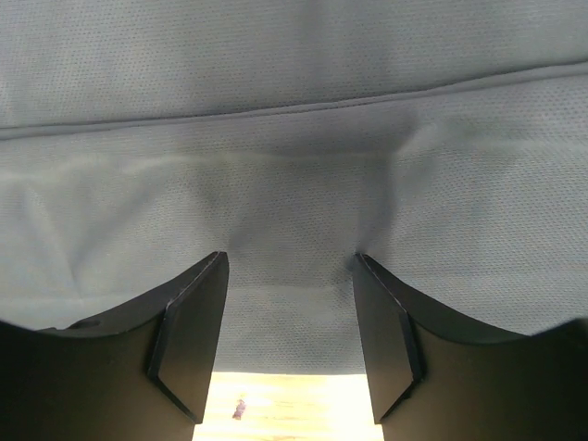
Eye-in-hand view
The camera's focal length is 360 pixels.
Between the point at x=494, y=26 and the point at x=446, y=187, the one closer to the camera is the point at x=494, y=26.
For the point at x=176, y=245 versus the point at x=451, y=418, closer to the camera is the point at x=451, y=418.
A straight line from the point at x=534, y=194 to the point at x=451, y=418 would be 4 inches long.
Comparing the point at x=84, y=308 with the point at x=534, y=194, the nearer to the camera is the point at x=534, y=194.
